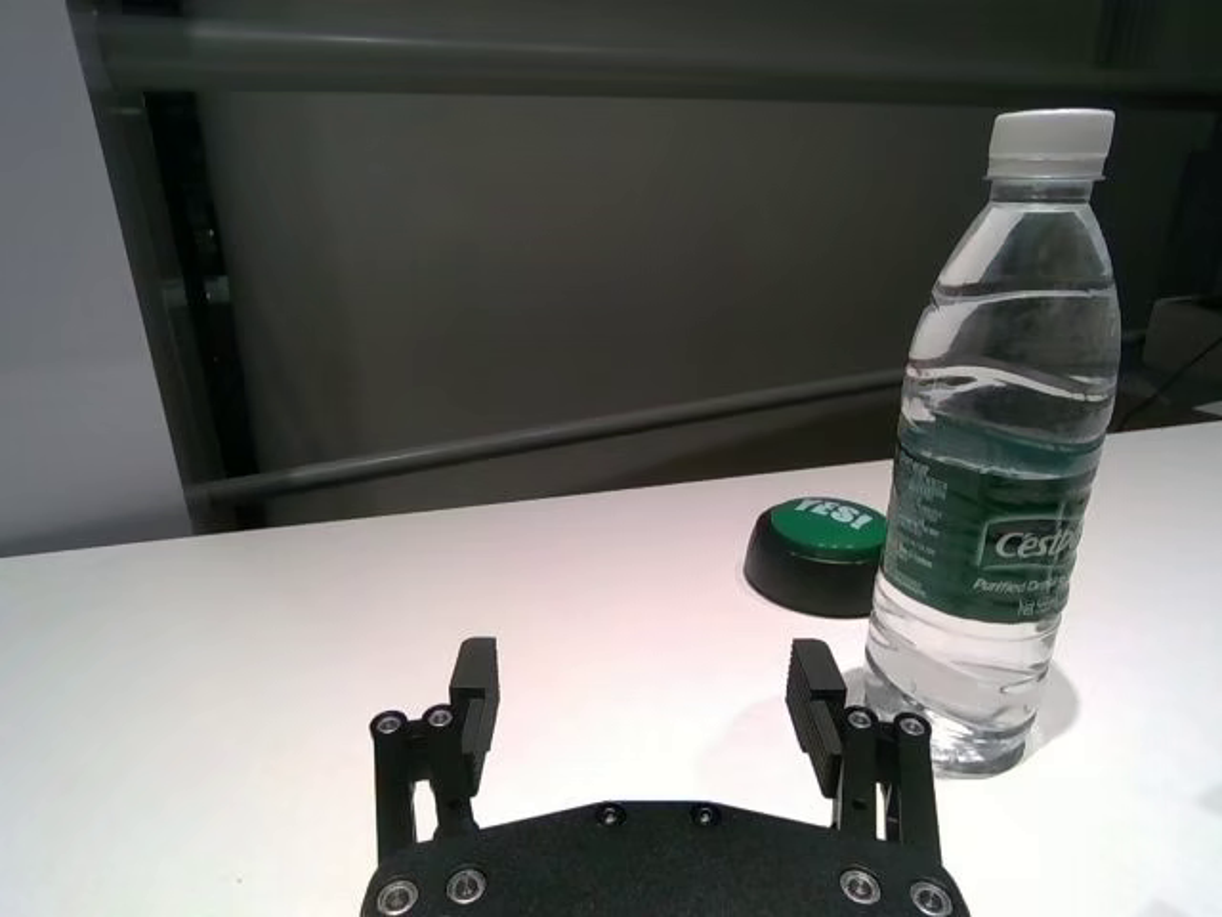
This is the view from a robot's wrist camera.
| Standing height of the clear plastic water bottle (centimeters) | 22.4 |
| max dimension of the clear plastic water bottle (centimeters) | 22.3 |
